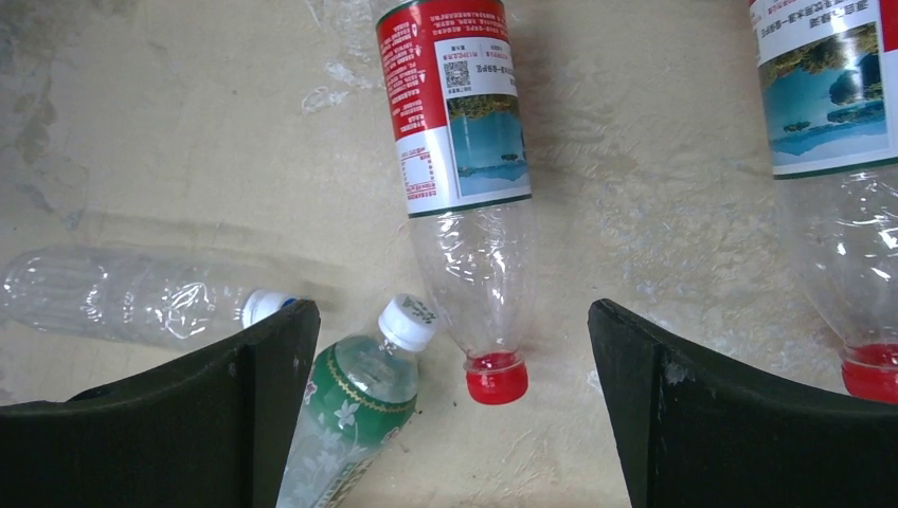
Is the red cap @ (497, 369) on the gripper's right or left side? right
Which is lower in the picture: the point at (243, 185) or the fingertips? the fingertips
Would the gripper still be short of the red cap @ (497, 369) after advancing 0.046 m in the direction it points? no
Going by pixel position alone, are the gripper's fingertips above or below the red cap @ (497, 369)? above
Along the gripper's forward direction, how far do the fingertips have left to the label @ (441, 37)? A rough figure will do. 4 in
